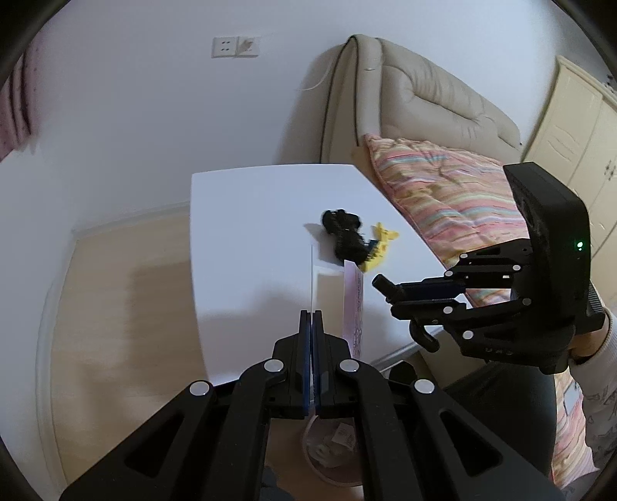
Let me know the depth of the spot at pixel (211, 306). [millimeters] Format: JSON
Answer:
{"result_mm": 224}
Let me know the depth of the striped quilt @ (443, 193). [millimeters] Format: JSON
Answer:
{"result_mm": 597}
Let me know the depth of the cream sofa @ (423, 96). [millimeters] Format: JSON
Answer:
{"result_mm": 690}
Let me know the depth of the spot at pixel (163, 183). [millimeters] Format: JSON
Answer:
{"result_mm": 832}
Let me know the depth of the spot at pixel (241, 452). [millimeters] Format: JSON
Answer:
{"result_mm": 42}
